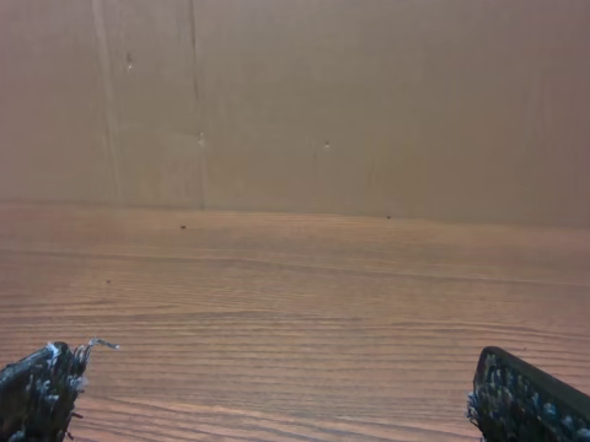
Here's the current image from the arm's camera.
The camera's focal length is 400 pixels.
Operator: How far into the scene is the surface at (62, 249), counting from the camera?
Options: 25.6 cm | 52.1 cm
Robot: 52.1 cm
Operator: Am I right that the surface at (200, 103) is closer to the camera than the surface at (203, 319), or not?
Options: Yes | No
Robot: No
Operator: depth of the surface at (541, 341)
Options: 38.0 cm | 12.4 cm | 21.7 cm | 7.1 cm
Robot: 38.0 cm
